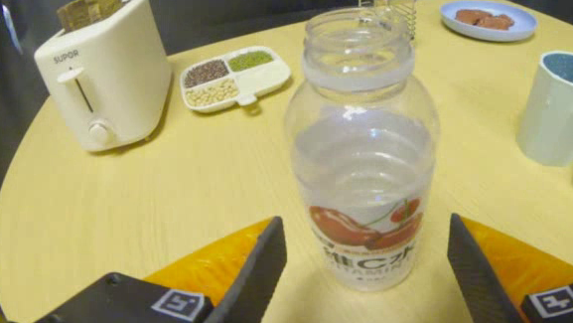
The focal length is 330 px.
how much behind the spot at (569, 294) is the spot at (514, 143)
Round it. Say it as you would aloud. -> nine inches
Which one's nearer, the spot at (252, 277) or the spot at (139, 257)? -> the spot at (252, 277)
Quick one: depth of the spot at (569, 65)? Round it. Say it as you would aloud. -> eight inches
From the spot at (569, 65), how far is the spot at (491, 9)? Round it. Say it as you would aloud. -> sixteen inches
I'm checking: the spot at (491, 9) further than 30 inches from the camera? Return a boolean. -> false
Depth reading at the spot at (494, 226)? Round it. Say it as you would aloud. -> nine inches
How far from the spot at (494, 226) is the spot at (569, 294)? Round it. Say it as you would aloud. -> eight inches
